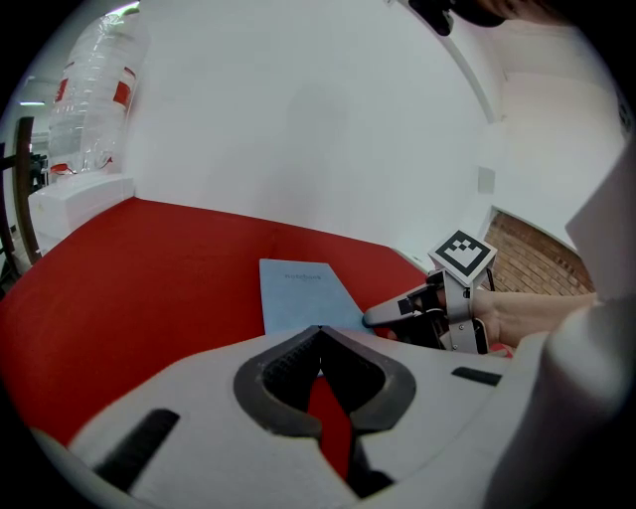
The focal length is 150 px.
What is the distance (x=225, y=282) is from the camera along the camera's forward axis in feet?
0.68

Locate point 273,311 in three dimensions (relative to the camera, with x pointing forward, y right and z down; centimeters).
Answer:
(18.7, -6.0, 7.6)

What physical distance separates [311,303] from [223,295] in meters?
0.13

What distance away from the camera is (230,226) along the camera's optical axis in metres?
0.38

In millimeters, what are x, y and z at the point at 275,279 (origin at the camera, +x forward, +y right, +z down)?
(241, -71, 42)

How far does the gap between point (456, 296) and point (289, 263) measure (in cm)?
26.6

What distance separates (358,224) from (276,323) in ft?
1.93

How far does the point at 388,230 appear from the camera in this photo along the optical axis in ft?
2.44

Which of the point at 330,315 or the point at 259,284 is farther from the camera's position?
the point at 259,284

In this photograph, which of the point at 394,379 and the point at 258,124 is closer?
the point at 394,379

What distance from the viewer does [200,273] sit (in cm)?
19.8

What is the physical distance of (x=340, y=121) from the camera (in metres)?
0.43

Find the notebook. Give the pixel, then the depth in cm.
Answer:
(298, 297), 22.2 cm

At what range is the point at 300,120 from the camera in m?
0.39

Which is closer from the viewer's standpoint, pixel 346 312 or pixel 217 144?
pixel 346 312

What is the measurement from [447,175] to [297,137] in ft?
3.03

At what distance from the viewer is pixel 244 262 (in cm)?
26.5

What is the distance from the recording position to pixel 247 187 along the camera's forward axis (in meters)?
0.45
